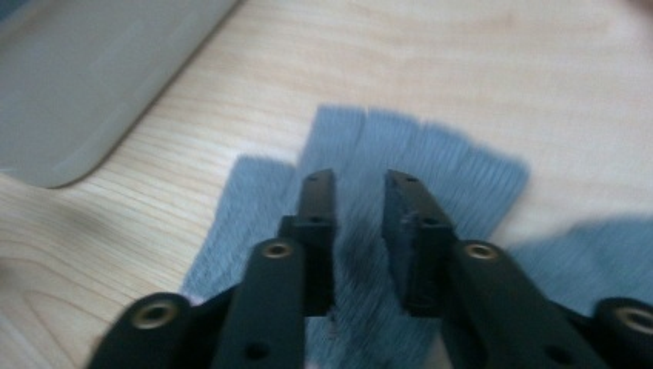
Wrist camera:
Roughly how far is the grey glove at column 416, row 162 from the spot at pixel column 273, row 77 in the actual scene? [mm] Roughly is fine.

Roughly 105 millimetres in a straight line.

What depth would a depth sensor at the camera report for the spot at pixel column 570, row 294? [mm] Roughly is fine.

105 millimetres or so.

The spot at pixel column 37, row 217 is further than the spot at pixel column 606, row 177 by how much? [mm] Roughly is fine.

The gap is 49 millimetres.

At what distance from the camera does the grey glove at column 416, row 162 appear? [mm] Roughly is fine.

Close to 134 millimetres.

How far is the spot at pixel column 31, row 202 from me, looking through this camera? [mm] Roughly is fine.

181 millimetres or so.

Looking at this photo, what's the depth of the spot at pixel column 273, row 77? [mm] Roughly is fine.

The camera is 195 millimetres from the spot at pixel column 273, row 77.

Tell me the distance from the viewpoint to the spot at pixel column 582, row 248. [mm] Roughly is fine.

Roughly 114 millimetres.

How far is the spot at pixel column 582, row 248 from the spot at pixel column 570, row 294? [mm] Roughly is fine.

Best guess: 19 millimetres.

